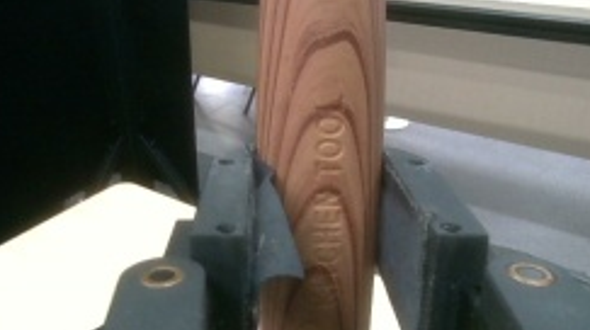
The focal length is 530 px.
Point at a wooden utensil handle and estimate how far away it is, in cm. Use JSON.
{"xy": [321, 13], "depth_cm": 8.9}
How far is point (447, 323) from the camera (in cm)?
8.0
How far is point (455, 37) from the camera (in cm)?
146.0
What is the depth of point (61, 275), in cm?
57.4
